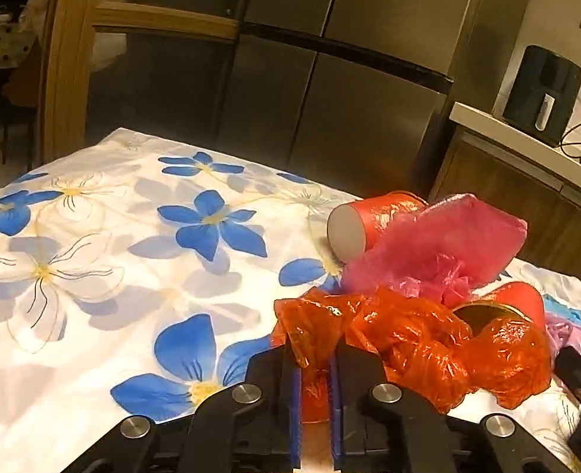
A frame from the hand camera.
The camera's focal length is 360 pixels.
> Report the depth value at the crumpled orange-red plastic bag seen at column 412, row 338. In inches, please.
5 in
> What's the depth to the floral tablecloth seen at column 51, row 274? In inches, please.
8 in
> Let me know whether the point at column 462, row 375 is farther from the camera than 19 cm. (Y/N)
N
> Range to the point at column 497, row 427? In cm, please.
6 cm
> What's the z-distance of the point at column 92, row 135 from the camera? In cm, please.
97 cm
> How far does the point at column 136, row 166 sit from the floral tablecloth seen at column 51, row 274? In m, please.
0.20 m
